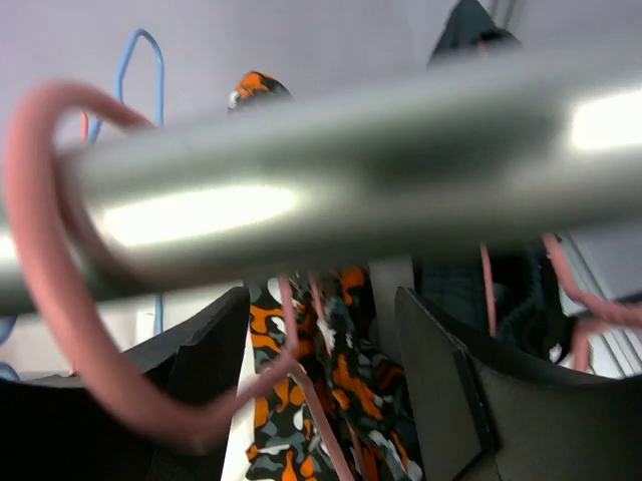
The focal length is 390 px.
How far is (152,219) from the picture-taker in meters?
0.073

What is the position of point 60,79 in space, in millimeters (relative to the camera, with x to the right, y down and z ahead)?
(-292, -182, 428)

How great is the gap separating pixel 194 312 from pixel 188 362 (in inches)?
20.08

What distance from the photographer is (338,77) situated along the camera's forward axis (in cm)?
55.1

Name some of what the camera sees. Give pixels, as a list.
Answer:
- pink hanger (290, 323)
- rail (331, 170)

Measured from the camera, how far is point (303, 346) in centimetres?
23.3

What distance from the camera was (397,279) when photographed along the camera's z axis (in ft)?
0.781

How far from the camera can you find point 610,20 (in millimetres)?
376

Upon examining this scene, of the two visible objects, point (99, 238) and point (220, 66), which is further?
point (220, 66)

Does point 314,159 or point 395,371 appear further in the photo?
point 395,371

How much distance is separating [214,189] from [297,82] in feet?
1.681

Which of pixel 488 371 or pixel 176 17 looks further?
pixel 176 17

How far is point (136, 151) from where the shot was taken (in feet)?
0.247

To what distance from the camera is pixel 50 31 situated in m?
0.381

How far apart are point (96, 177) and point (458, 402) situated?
8.2cm

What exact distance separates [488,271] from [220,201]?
0.631 ft

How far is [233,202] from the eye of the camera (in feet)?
0.240

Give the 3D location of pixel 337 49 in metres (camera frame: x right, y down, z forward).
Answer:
(0.016, -0.253, 0.505)
